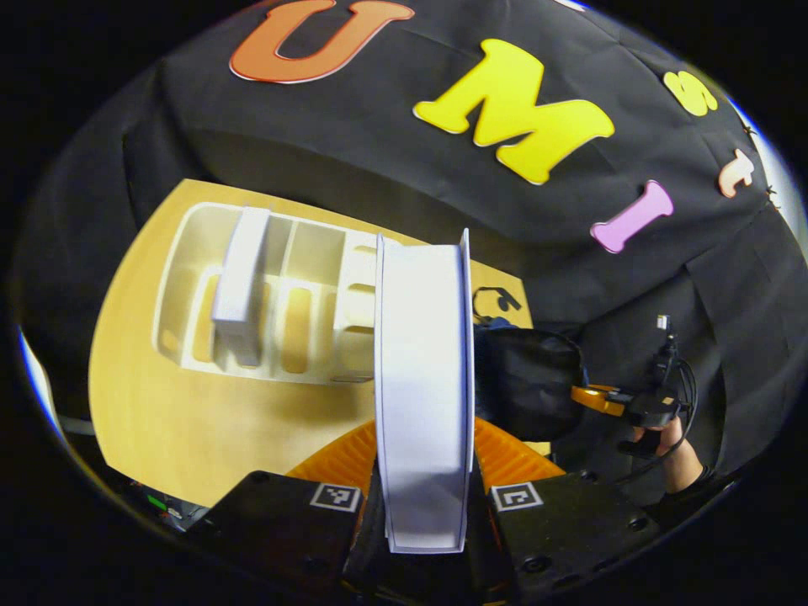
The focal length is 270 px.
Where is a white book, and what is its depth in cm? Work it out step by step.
Pixel: (425, 380)
Opposite edges: (375, 394), (474, 392)
Size in the image = √((474 − 375)² + (394 − 392)²) = 99 px
Actual size ≈ 4.1 cm
Depth = focal length × actual size ÷ size in the image = 270 × 4.1 ÷ 99 = 11.2 cm
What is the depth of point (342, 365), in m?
0.339
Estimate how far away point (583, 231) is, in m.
0.638
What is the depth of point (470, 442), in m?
0.097
